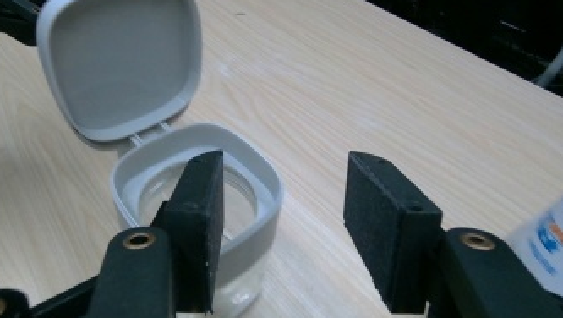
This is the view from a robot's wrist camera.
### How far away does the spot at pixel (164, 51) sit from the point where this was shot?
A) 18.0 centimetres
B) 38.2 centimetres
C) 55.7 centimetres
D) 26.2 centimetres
A

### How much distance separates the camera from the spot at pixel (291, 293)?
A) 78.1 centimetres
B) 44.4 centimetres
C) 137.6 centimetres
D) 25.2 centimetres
D

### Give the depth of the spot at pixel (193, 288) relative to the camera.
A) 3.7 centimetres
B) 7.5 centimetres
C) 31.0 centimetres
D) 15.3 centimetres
B

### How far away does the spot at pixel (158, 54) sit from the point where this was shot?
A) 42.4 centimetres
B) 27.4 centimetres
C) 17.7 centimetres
C

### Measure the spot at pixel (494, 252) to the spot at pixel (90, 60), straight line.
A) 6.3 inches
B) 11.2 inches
A

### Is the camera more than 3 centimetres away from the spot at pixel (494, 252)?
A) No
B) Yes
B

